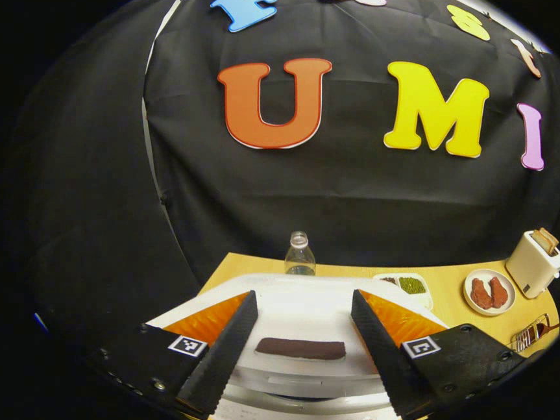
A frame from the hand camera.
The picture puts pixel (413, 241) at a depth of 55.3 centimeters.
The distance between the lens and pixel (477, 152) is 36.9 centimeters.
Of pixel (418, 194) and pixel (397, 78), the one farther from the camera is pixel (418, 194).
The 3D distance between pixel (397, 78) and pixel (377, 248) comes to 56.9 centimeters.
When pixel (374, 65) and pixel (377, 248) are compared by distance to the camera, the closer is pixel (374, 65).
